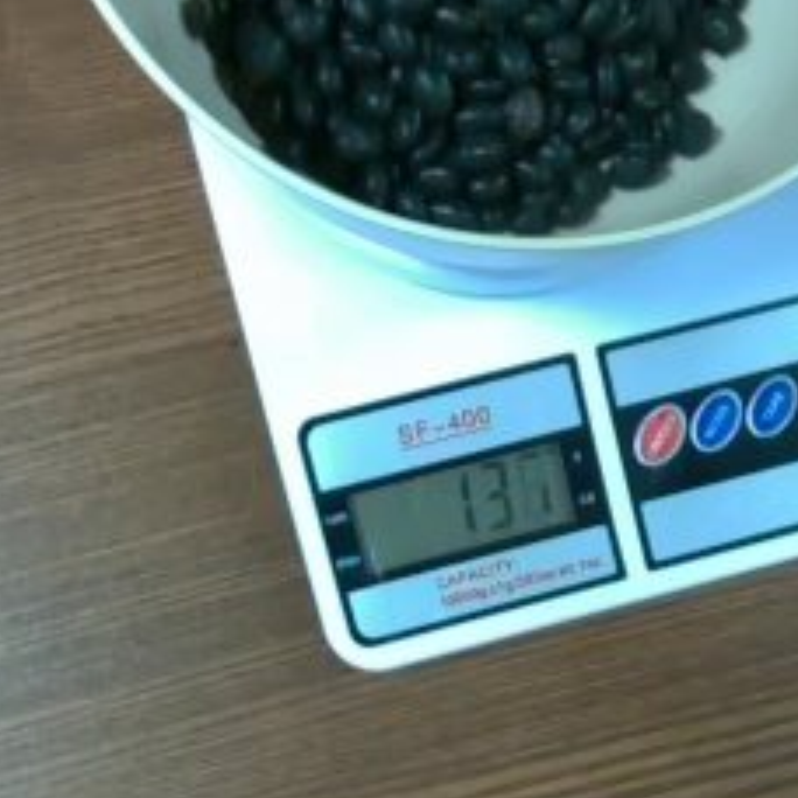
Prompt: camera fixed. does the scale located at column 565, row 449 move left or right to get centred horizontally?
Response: Left

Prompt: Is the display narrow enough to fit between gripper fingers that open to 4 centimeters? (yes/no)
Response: Yes

